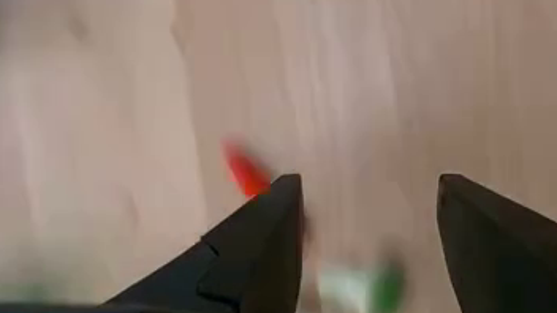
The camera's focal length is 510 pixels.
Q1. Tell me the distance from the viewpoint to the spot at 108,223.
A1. 25.7 cm.

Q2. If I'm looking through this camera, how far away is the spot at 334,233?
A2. 22.8 cm.

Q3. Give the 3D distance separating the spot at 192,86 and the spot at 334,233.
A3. 9.3 cm.

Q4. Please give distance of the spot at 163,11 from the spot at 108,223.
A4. 10.5 cm.

